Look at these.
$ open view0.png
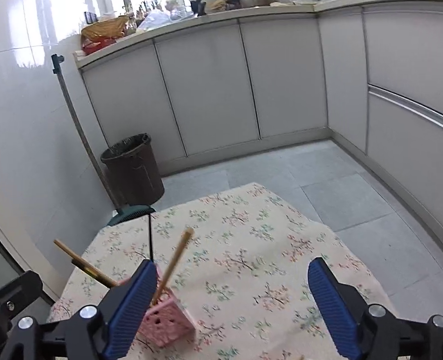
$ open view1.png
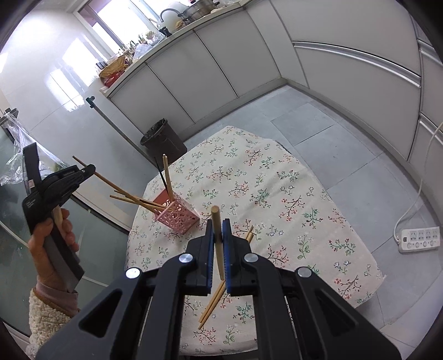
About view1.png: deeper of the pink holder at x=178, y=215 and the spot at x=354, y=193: spot at x=354, y=193
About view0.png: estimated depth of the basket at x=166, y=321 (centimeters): 27.7
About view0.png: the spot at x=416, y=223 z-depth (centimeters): 65.1
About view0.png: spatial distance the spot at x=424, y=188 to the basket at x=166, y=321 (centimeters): 81.7
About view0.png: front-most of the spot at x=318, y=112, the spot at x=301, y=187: spot at x=301, y=187
